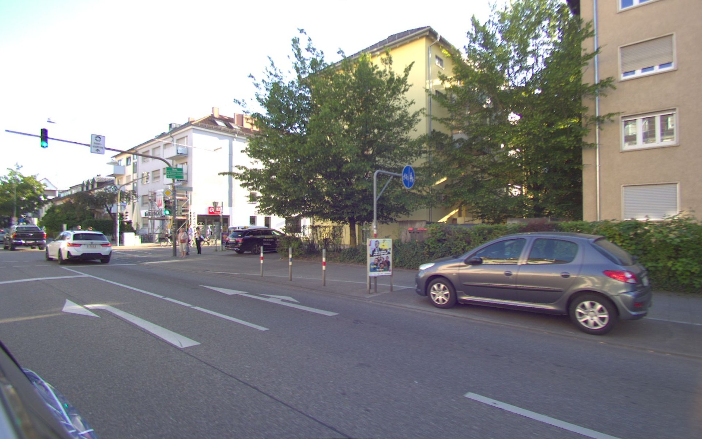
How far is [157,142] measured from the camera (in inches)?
1770

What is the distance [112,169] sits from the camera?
5221 cm

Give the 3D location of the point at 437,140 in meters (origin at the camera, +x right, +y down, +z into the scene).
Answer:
(5.14, -4.23, 20.35)

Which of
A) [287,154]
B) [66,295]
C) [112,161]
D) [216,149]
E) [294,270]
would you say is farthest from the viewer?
[112,161]

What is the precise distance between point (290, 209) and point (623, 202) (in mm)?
13943

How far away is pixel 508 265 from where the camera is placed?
239 inches

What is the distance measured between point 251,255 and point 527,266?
16.1 m

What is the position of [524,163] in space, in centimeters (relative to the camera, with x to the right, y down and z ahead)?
(837, -250, 1709)

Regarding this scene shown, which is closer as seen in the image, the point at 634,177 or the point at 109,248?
the point at 634,177

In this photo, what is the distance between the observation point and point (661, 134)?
17.0 meters

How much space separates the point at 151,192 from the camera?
151 feet

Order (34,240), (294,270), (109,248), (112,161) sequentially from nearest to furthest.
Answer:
(294,270) < (109,248) < (34,240) < (112,161)

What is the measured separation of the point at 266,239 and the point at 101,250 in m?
8.08

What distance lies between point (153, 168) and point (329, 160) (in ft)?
129

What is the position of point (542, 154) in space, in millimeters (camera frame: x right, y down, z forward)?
(8468, -2684, 15700)

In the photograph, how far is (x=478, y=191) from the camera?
1857 cm

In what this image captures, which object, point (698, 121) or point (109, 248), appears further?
point (109, 248)

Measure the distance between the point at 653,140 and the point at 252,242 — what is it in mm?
18655

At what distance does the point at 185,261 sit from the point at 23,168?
5497 cm

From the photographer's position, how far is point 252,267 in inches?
541

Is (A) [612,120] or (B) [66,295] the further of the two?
(A) [612,120]

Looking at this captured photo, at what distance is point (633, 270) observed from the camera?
508cm

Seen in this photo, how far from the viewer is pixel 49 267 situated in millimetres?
14105
